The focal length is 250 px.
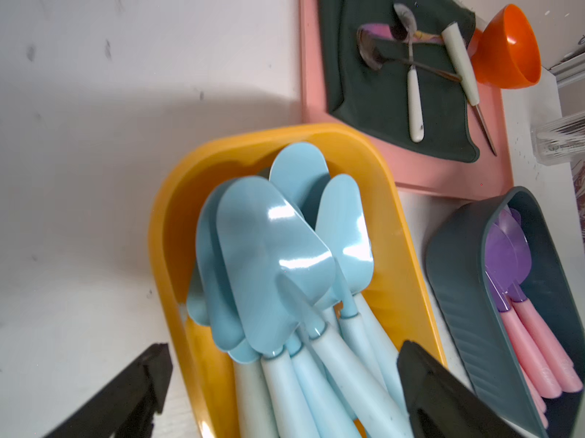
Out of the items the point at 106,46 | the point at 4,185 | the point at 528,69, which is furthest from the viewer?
the point at 528,69

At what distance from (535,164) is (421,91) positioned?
1.175 feet

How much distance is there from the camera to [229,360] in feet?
0.55

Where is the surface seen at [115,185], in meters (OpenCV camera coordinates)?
(-0.113, -0.020, 0.153)

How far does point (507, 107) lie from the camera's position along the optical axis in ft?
1.50

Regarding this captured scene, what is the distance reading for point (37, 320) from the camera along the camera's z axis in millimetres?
130

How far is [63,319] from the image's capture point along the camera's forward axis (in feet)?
0.44

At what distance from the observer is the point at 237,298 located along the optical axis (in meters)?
0.13

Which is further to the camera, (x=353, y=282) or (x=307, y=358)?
(x=353, y=282)

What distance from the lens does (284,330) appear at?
0.14 metres

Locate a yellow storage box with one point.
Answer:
(173, 227)

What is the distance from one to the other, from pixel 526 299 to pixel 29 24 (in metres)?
0.53

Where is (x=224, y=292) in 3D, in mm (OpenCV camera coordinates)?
(-37, 38, 134)

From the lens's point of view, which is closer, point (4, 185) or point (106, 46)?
point (4, 185)

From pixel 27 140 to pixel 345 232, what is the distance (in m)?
0.20

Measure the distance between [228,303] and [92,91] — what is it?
153mm

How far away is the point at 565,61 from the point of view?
2.071ft

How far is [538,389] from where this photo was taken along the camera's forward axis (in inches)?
11.78
